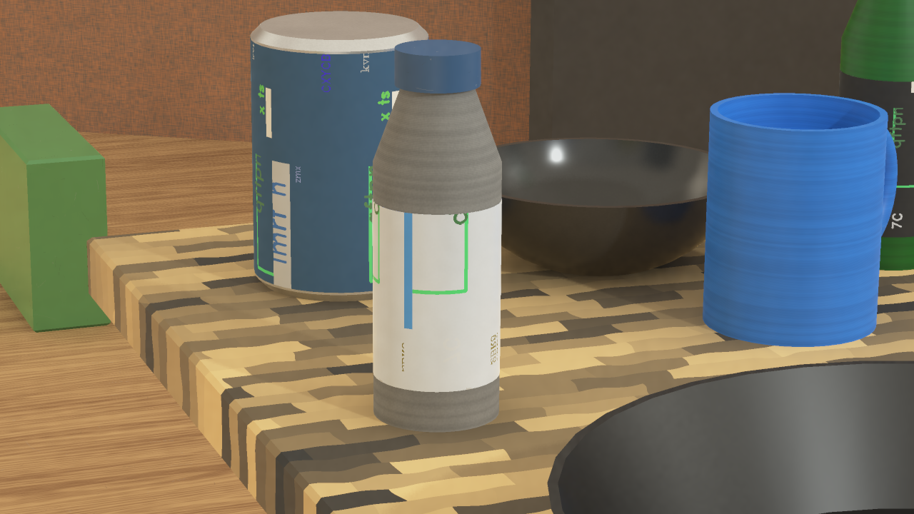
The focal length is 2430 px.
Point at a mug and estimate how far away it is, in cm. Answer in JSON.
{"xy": [796, 218], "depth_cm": 93.9}
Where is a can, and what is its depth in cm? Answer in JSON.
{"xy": [320, 146], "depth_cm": 98.6}
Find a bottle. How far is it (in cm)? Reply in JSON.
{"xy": [436, 246], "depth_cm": 83.8}
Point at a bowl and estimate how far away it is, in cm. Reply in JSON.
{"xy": [602, 183], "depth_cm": 111.7}
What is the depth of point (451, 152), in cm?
83.2
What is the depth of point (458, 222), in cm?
83.7
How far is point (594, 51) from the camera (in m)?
3.499
